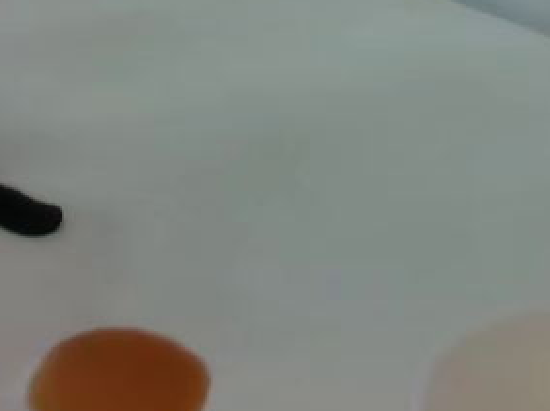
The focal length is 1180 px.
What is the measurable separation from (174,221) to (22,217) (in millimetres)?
51

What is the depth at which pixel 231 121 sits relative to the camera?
19.72 inches

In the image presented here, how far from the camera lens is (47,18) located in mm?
627

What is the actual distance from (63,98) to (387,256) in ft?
0.634

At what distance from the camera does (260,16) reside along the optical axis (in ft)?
2.102

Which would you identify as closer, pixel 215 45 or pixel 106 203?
pixel 106 203

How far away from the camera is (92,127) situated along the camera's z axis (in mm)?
493

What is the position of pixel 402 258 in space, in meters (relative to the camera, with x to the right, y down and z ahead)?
(0.043, 0.018, 0.395)

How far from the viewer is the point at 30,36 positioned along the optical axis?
59.9cm

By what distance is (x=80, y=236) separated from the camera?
15.91 inches

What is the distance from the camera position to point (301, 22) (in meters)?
0.635

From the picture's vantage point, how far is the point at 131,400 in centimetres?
32.0

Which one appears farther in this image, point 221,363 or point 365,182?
point 365,182

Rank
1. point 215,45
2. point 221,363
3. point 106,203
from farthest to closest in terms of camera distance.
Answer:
point 215,45 > point 106,203 > point 221,363

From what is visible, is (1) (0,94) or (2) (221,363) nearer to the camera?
(2) (221,363)

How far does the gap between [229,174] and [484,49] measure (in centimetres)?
20.6

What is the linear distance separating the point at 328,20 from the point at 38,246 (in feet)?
0.946

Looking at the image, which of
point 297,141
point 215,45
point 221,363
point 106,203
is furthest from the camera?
point 215,45

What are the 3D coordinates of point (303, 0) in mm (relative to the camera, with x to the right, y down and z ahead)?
(16, -117, 670)

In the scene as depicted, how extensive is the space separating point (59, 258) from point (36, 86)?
16.4 cm

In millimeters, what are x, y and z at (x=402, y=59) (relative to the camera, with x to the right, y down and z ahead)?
(63, -73, 581)

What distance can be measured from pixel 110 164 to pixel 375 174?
0.102 metres

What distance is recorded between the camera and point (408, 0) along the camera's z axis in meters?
0.676
